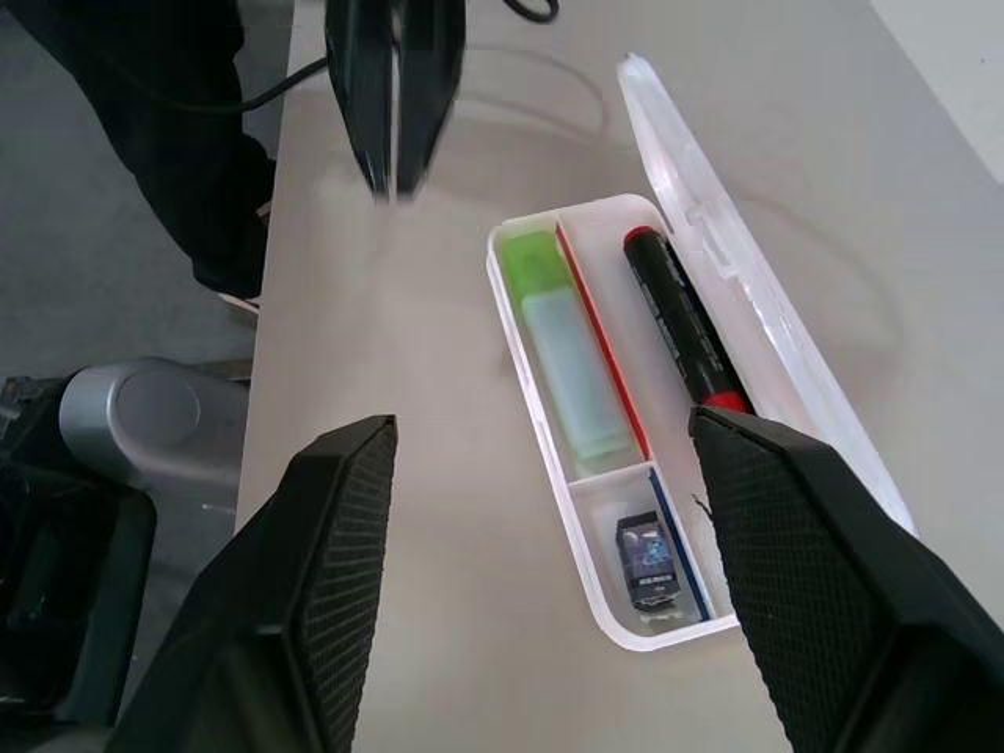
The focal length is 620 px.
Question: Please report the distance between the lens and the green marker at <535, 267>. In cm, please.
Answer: 30.6 centimeters

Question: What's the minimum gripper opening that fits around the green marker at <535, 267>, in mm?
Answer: 29 millimeters

